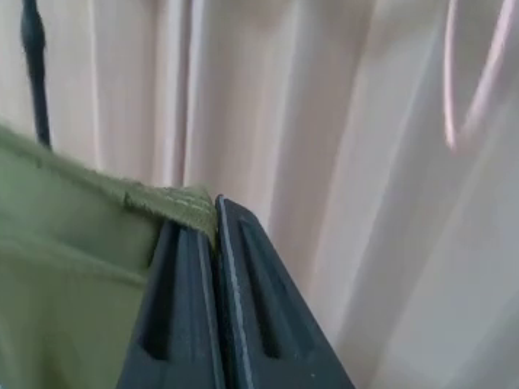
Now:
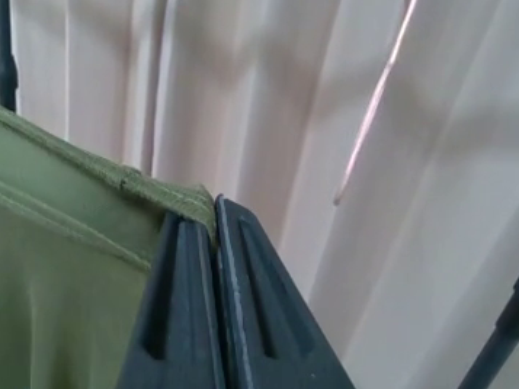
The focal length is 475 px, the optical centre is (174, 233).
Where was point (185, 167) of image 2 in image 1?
[223, 123]
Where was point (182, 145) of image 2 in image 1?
[219, 99]
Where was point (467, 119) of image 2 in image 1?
out of view
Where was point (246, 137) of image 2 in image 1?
[290, 85]
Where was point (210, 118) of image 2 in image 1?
[249, 66]
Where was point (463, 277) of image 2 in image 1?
out of view
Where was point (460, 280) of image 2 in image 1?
out of view
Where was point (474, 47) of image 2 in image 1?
out of view
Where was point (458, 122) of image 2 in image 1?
out of view
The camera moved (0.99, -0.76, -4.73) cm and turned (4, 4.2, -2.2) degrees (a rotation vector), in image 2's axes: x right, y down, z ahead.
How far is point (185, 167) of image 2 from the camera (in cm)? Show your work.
Same point in image 1: (223, 123)
Lens distortion: small
With the camera's turn undone = (223, 123) rotated by (-4, -4.2, 2.2) degrees = (191, 159)
Parallax in y = 159 - 167 = -8 px, too small to triangulate
Depth ≈ 86.9 cm
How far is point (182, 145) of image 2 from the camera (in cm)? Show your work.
Same point in image 1: (219, 99)
Lens distortion: small
With the camera's turn undone = (219, 99) rotated by (-4, -4.2, 2.2) degrees = (188, 136)
Parallax in y = 136 - 145 = -9 px, too small to triangulate
Depth ≈ 84.5 cm
